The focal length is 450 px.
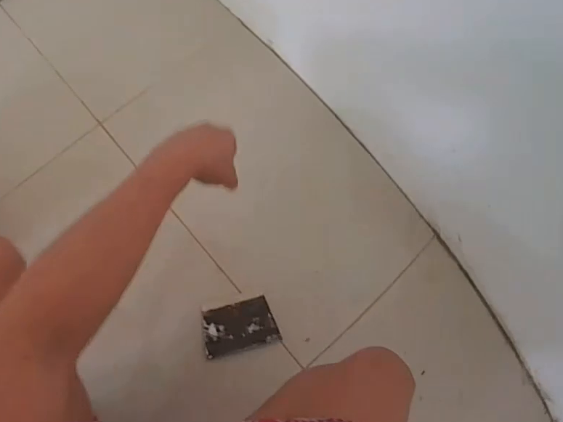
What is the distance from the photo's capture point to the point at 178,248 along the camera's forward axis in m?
0.78

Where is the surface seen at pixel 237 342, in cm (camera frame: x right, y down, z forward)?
(-6.8, 22.8, 75.7)

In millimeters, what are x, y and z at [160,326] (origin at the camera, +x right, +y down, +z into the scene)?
(-203, 204, 743)

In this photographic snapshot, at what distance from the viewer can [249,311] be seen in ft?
2.54

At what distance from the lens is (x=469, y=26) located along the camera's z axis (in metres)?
1.00

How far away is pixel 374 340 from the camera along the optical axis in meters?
0.81

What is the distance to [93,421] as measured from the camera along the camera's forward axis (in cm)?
42.7

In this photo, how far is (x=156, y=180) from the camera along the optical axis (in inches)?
15.41

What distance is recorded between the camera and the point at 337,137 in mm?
899

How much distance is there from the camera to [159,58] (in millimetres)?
842

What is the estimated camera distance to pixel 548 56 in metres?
0.98
